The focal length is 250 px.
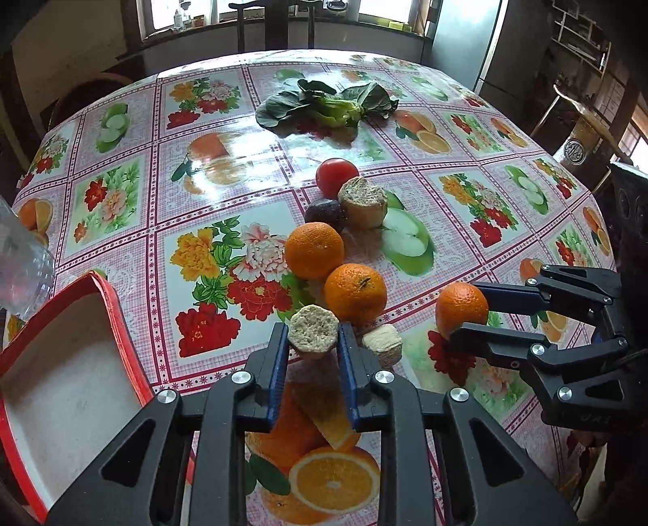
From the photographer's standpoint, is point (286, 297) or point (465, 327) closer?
point (465, 327)

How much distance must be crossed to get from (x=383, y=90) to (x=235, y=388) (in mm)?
353

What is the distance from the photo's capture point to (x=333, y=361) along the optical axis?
0.132 meters

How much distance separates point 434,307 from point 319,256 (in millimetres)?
87

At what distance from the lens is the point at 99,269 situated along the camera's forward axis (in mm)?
148

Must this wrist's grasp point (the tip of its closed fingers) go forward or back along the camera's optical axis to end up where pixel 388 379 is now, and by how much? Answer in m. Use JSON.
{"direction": "back", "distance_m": 0.054}

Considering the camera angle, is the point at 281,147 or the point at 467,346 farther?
the point at 281,147

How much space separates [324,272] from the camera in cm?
14.0

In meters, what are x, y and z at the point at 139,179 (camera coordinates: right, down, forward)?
(-0.169, -0.085, 0.193)

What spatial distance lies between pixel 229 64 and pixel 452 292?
0.387m

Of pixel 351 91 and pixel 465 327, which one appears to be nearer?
pixel 465 327

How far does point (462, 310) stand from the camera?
11.3cm

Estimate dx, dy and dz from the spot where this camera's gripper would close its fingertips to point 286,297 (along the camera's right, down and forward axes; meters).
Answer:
(-0.015, -0.015, 0.020)

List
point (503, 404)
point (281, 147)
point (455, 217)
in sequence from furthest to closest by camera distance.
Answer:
point (281, 147) > point (455, 217) > point (503, 404)

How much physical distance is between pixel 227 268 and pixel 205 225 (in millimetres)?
42

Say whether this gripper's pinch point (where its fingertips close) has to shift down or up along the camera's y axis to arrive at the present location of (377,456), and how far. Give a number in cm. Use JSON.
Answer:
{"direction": "down", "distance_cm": 7.0}

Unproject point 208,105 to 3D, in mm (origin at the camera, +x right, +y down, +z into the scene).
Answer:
(-123, -191, 235)

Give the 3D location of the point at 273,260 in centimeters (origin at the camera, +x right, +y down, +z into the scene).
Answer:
(-2.5, -0.3, 16.2)

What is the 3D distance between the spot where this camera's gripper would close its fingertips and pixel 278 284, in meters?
0.039

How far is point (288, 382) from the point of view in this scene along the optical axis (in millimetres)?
125

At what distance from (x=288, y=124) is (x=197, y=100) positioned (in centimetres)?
12.5

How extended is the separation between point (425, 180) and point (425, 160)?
0.038 m

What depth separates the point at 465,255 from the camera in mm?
177

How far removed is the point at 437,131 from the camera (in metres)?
0.270

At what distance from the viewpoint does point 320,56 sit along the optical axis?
1.004ft

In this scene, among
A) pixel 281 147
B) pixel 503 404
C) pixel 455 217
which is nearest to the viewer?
pixel 503 404

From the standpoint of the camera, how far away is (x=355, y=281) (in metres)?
0.126
